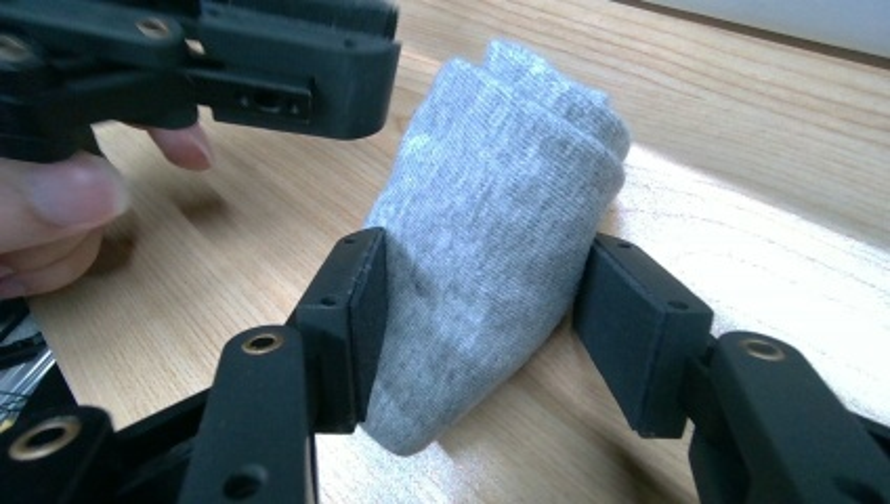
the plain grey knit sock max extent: 7.5 cm
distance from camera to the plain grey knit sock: 7.7 cm
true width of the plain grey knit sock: 4.2 cm
